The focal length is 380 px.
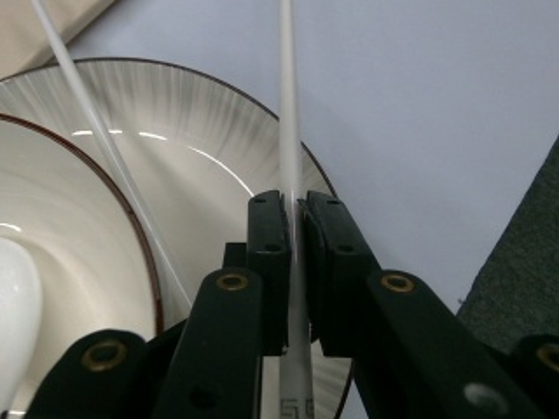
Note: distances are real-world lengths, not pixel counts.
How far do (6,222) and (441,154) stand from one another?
19.0cm

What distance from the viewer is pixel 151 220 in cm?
15.8

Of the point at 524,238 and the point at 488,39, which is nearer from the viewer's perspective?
the point at 488,39

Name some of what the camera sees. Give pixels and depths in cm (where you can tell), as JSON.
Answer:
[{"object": "bowl", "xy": [65, 191]}, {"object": "plate", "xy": [187, 123], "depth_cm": 16.3}]

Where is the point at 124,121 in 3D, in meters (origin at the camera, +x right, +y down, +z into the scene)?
(-0.068, -0.039, 0.163)

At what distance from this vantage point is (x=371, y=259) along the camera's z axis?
0.254ft

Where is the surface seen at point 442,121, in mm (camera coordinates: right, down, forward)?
(83, -45, 198)

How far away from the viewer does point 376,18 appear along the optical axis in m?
0.210

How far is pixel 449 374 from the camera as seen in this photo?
0.051 metres

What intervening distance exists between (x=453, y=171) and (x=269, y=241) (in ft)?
0.465

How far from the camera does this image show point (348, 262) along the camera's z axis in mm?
77

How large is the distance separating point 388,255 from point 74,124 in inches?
5.91

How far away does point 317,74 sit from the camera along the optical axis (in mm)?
196

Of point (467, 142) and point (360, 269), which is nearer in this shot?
point (360, 269)

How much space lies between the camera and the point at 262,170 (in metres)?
0.159

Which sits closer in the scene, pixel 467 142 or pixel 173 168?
pixel 173 168

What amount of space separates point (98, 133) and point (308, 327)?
0.127 metres

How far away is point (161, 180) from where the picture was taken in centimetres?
16.3
